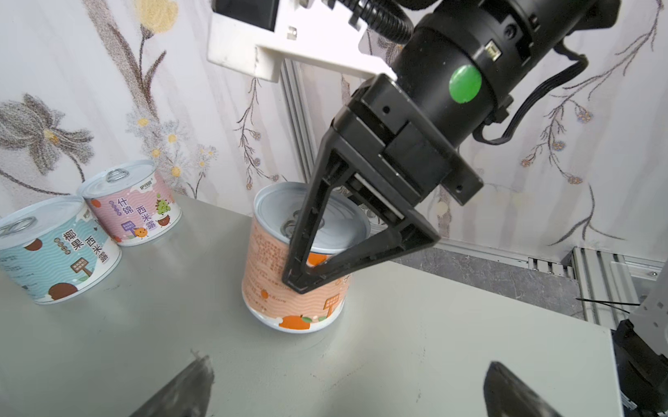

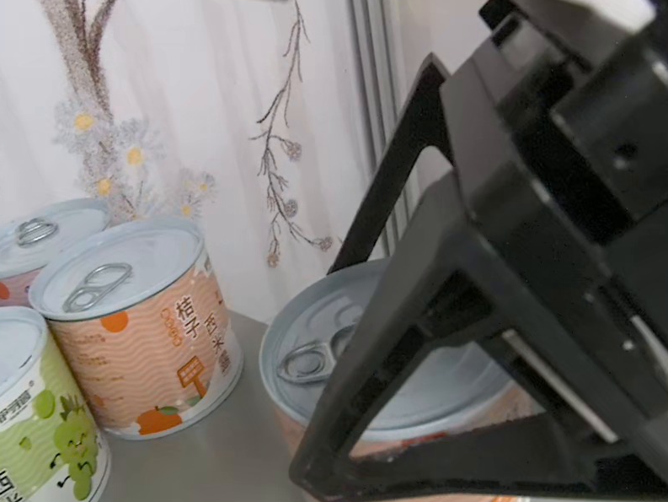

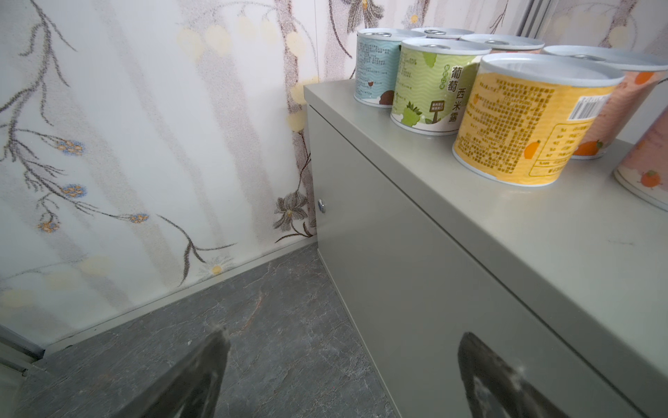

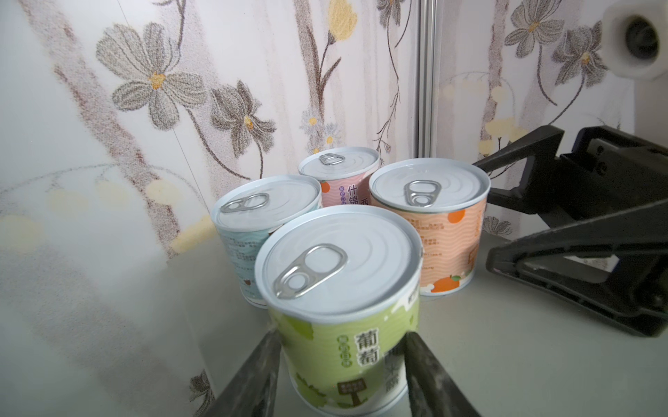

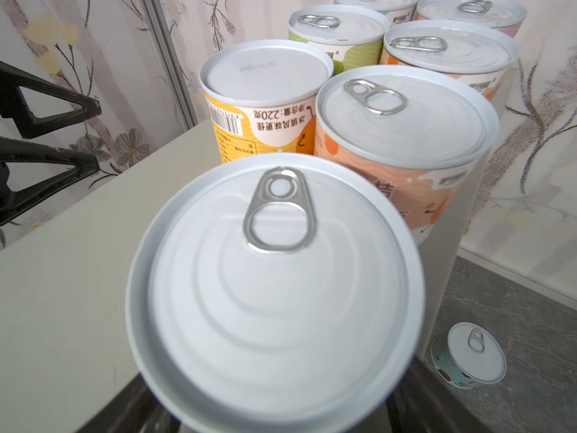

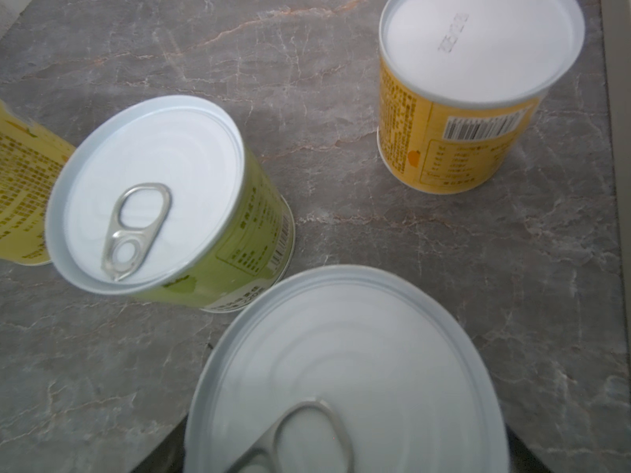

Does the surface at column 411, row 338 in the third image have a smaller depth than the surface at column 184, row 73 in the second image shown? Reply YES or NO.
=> YES.
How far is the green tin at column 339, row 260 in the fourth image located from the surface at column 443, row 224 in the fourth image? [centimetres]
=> Approximately 6.4 cm.
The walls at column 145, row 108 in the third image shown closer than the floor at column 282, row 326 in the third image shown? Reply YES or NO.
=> YES.
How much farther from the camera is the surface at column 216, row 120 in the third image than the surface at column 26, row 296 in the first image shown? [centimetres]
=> 11.3 cm.
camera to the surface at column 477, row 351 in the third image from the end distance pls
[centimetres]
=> Approximately 12.0 cm.
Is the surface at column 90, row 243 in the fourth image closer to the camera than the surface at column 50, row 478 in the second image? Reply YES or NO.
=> NO.
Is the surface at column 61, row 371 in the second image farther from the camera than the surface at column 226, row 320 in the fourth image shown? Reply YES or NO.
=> YES.
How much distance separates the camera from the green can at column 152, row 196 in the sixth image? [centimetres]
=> Approximately 10.3 cm.
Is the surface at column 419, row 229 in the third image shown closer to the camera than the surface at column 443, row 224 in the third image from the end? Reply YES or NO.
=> NO.
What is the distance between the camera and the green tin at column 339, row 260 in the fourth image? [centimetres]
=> Approximately 10.1 cm.
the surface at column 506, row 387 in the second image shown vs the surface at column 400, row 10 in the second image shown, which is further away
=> The surface at column 400, row 10 in the second image shown.
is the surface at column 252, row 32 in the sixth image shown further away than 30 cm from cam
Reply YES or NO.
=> NO.
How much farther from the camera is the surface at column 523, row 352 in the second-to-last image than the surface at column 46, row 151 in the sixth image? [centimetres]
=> 26.5 cm.
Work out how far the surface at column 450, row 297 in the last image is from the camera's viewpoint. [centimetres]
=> Approximately 12.4 cm.
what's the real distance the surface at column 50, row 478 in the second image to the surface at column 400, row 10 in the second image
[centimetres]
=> Approximately 66.9 cm.
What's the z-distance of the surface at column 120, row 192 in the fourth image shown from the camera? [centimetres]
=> Approximately 26.4 cm.
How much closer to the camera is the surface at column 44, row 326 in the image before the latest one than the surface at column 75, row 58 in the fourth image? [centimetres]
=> 10.7 cm.
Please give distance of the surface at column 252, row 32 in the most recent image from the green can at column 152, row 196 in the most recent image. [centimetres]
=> Approximately 17.9 cm.
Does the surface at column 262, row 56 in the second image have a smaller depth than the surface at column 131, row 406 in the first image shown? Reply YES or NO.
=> NO.
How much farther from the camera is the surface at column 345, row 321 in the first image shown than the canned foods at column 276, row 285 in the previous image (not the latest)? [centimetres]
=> 12.8 cm.
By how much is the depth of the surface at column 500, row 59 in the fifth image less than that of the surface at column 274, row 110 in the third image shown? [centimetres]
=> 28.9 cm.
